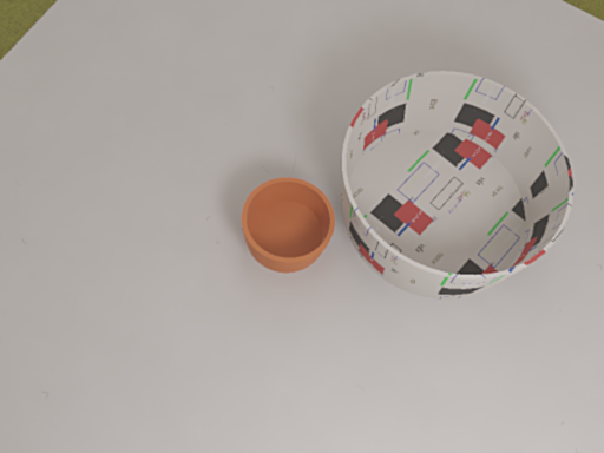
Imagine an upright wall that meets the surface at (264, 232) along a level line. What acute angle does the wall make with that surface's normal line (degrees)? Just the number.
0

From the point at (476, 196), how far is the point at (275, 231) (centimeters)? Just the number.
20

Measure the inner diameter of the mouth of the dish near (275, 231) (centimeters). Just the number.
7

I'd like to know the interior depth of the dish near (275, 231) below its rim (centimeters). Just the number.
3

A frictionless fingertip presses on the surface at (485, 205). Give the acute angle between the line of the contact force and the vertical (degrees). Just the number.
0

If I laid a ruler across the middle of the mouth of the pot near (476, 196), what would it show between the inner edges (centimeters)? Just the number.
20

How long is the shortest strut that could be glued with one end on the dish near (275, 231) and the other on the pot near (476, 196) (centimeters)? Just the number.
1

